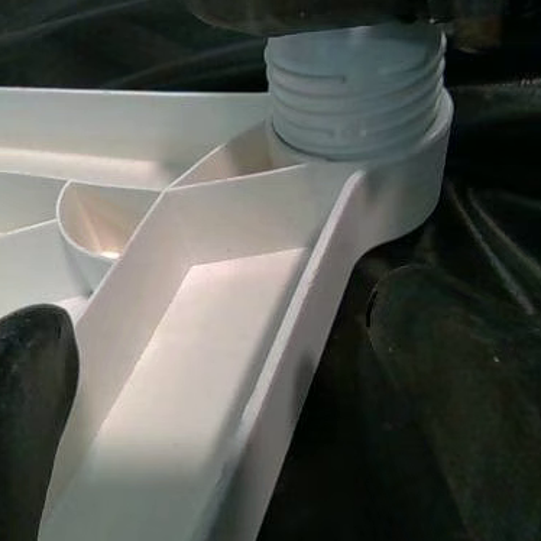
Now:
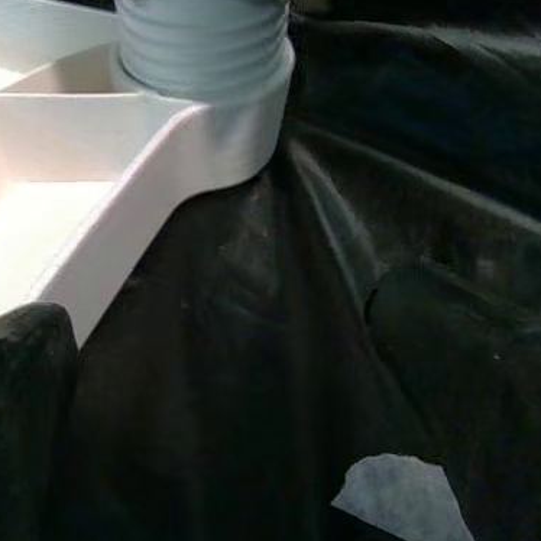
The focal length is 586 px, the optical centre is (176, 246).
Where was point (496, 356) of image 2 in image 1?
on the gripper
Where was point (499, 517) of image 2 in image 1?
on the gripper
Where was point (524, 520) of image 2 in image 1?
on the gripper
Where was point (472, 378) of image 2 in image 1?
on the gripper
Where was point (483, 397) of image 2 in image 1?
on the gripper
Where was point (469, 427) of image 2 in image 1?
on the gripper
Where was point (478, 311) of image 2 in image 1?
on the gripper
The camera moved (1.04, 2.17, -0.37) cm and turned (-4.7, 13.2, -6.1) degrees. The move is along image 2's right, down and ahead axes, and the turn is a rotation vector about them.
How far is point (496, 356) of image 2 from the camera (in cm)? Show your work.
Same point in image 1: it moves with the camera, so can't triangulate
Estimated depth: about 7.0 cm
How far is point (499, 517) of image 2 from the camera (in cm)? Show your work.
Same point in image 1: it moves with the camera, so can't triangulate
Estimated depth: about 6.8 cm
